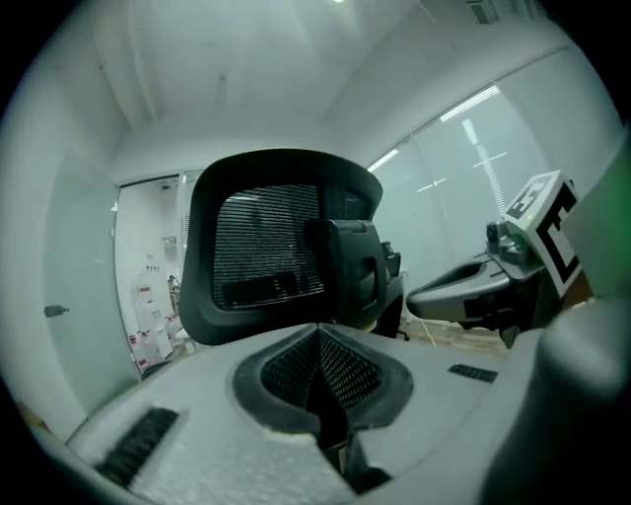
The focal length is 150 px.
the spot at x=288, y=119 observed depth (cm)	211.0
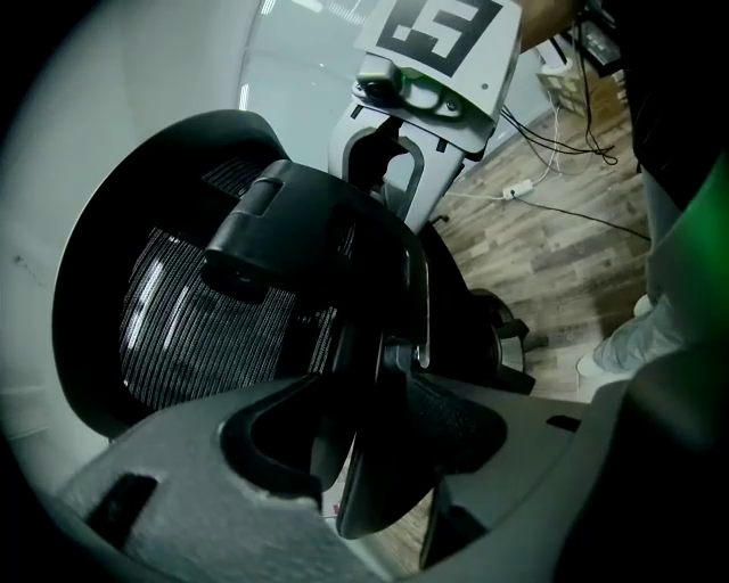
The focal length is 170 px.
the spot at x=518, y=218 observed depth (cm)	89.6
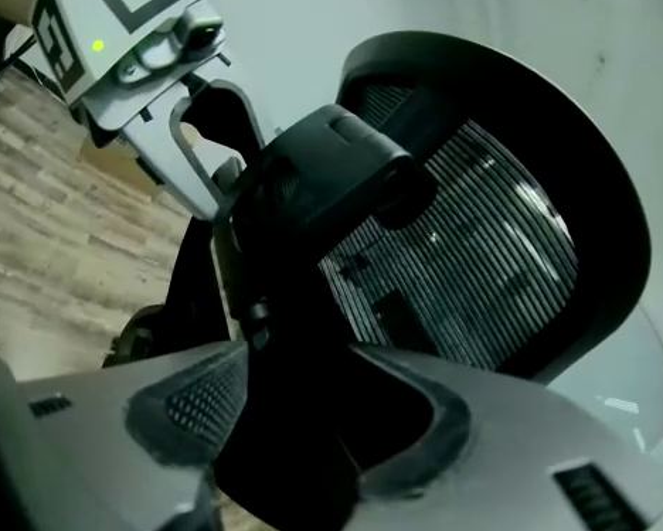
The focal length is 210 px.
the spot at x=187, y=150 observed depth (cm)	10.7
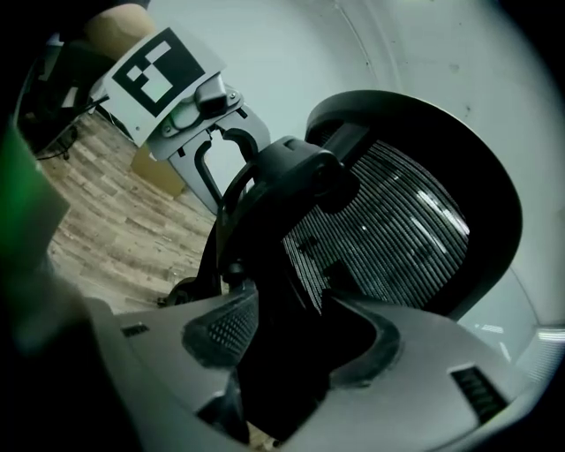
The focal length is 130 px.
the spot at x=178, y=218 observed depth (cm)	125.4
